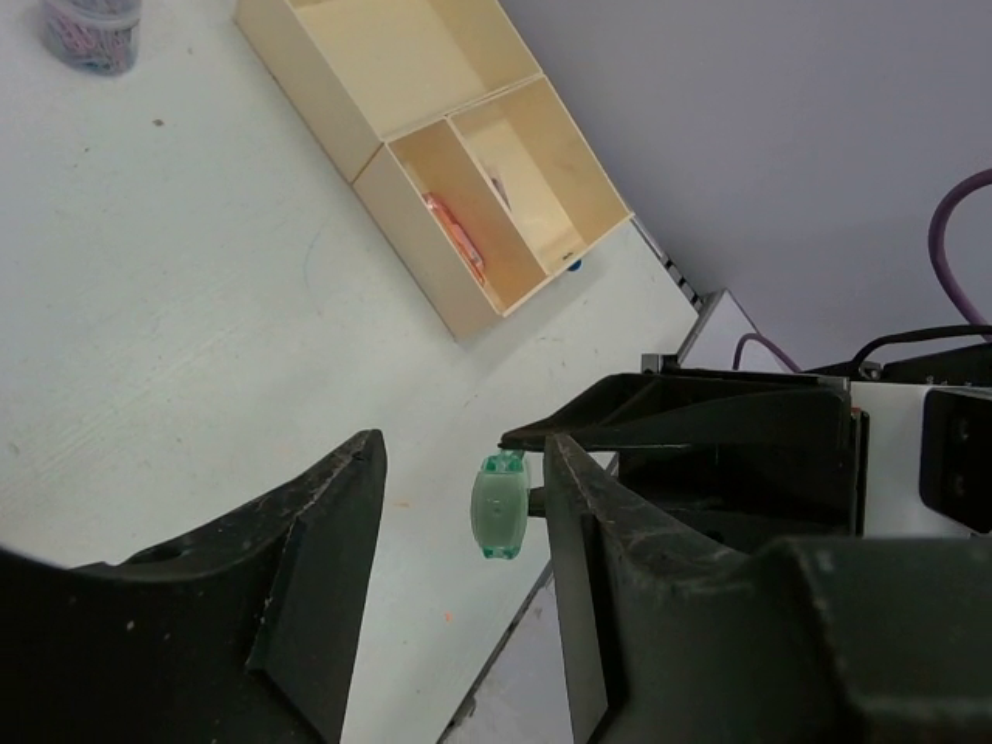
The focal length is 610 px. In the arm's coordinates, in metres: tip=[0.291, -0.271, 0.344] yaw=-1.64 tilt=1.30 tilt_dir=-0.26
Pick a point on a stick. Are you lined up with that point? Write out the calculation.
Stick: pixel (499, 509)
Going straight down, the gripper lands at: (206, 541)
Gap right in the picture ≈ 0.014 m
Gap up in the picture ≈ -0.013 m, after correcting for the viewing angle (in raw pixels, the point is above the landing spot)
Picture right, in the arm's axes = (cos(yaw), sin(yaw)) = (cos(-1.64), sin(-1.64)) = (-0.069, -0.998)
Picture up, in the arm's axes = (-sin(yaw), cos(yaw)) = (0.998, -0.069)
Move = gap right × picture right + gap up × picture up = 0.014 × (-0.069, -0.998) + (-0.013) × (0.998, -0.069) = (-0.014, -0.013) m
Goal = tip + move = (0.291, -0.271) + (-0.014, -0.013) = (0.277, -0.284) m
Length of the move = √((-0.014)² + (-0.013)²) = 0.019 m
Lined up (within 0.02 m)? 0.019 < 0.02, so yes
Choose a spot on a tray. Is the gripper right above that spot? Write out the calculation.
Tray: pixel (405, 203)
Going straight down, the gripper lands at: (206, 541)
Gap right in the picture ≈ 0.100 m
Gap up in the picture ≈ 0.267 m
Picture right, in the arm's axes = (cos(yaw), sin(yaw)) = (cos(-1.64), sin(-1.64)) = (-0.069, -0.998)
Picture up, in the arm's axes = (-sin(yaw), cos(yaw)) = (0.998, -0.069)
Move = gap right × picture right + gap up × picture up = 0.100 × (-0.069, -0.998) + 0.267 × (0.998, -0.069) = (0.260, -0.118) m
Goal = tip + move = (0.291, -0.271) + (0.260, -0.118) = (0.551, -0.389) m
Length of the move = √(0.260² + (-0.118)²) = 0.286 m
Lined up (within 0.02 m)? 0.286 ≥ 0.02, so no
